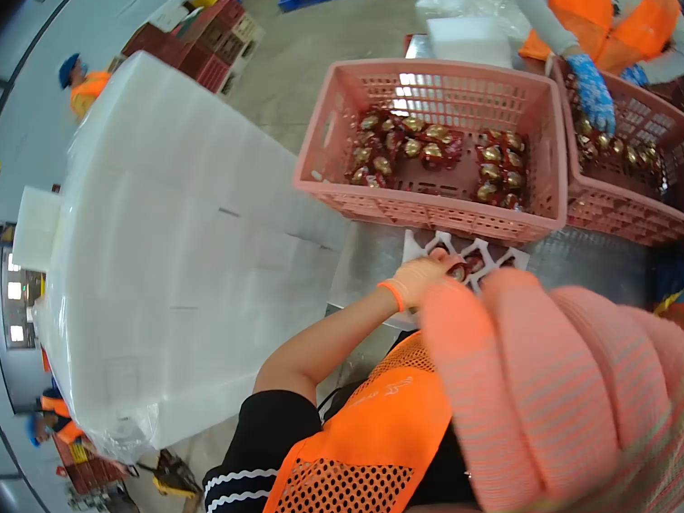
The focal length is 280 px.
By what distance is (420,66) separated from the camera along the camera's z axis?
0.452 metres

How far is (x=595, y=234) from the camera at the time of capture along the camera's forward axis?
462 mm

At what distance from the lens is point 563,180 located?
1.043 ft

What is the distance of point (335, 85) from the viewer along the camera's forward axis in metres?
0.507

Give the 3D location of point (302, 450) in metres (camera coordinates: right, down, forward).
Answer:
(-0.037, 0.162, 0.192)

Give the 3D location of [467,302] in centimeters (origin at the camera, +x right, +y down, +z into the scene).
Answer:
(19.6, 7.1, 40.0)

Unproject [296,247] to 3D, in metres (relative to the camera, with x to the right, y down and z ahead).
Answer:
(-0.151, -0.029, 0.914)

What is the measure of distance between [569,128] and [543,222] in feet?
0.634

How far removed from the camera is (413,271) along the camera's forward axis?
46.0cm

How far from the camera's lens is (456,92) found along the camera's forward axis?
28.03 inches

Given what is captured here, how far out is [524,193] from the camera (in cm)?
51.5

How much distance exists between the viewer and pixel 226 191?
587 millimetres

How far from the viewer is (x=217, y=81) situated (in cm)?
196.8

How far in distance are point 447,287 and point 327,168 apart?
1.102 feet

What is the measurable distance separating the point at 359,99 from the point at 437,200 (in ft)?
1.163
